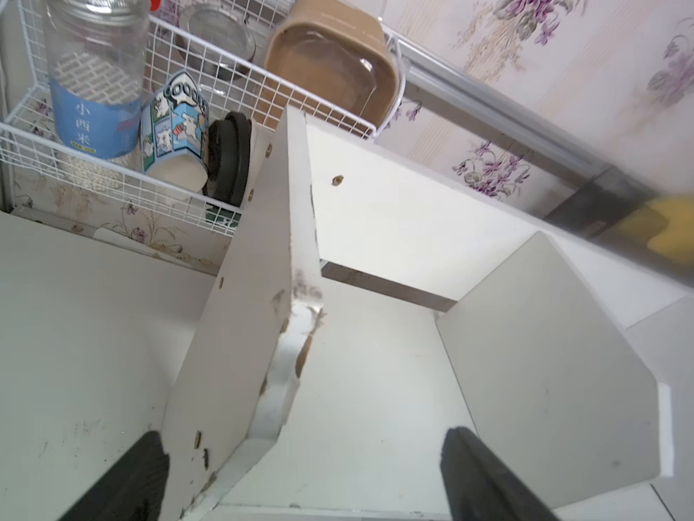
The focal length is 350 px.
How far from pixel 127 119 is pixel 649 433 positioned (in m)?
0.36

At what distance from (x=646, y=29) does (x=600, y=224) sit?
0.701ft

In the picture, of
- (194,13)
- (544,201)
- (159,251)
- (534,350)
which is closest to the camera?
(534,350)

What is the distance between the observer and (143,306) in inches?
17.72

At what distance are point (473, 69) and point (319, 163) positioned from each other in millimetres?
342

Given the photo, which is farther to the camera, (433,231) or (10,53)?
(10,53)

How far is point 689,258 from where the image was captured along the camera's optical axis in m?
0.58

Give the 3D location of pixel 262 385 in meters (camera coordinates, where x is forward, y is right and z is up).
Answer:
(0.106, -0.026, -0.035)

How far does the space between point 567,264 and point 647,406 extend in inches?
3.20

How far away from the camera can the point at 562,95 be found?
1.574 feet

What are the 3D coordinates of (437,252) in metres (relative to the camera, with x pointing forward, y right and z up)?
(0.261, 0.063, 0.006)

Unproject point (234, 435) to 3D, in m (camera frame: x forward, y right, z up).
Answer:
(0.117, -0.039, -0.055)

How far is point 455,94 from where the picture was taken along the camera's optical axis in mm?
413

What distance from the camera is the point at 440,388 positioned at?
0.27 m

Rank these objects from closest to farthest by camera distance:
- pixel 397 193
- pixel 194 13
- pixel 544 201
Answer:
pixel 397 193 < pixel 194 13 < pixel 544 201

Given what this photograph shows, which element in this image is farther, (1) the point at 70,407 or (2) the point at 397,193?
(1) the point at 70,407

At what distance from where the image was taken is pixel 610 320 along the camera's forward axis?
8.36 inches

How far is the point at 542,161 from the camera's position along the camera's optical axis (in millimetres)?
544

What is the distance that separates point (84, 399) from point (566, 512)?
1.431ft

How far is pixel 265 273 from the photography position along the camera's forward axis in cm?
13.3

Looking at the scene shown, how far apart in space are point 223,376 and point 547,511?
119 millimetres

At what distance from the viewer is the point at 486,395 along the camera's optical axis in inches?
10.46

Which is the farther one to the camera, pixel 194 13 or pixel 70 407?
pixel 70 407
